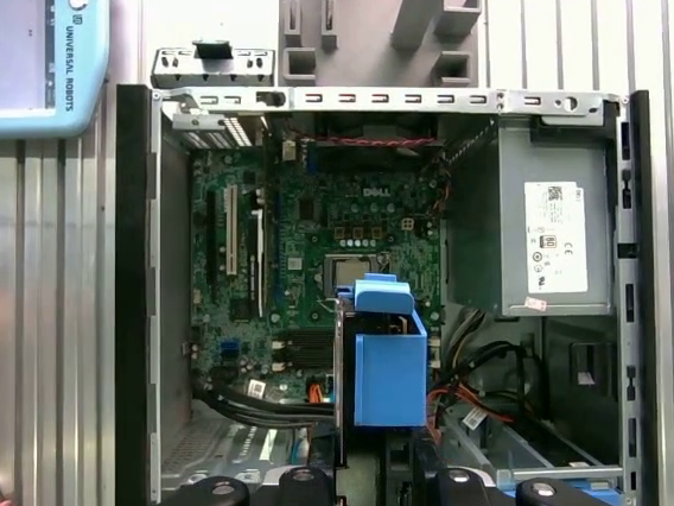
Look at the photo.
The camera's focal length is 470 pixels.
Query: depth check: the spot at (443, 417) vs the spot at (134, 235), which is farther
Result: For the spot at (443, 417) versus the spot at (134, 235), the deeper object is the spot at (443, 417).
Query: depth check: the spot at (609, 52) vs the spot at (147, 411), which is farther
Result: For the spot at (609, 52) versus the spot at (147, 411), the deeper object is the spot at (609, 52).
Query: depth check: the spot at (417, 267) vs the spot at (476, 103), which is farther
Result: For the spot at (417, 267) versus the spot at (476, 103), the deeper object is the spot at (417, 267).
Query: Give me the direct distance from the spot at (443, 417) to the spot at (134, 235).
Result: Going straight from the spot at (443, 417) to the spot at (134, 235) covers 30.9 centimeters.
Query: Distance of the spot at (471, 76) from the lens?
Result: The estimated depth of the spot at (471, 76) from the camera is 48.3 centimeters.
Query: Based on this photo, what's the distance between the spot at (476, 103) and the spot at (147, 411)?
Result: The distance separating the spot at (476, 103) and the spot at (147, 411) is roughly 29.6 centimeters.
